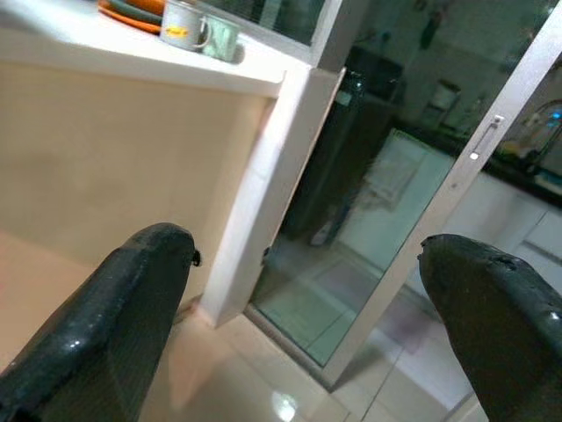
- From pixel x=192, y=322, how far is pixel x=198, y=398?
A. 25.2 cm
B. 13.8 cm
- A
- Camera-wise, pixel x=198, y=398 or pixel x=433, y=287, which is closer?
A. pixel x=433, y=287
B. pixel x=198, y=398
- A
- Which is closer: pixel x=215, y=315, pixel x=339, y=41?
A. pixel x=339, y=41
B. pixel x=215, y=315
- A
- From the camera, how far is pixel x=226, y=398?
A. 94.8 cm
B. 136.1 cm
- A
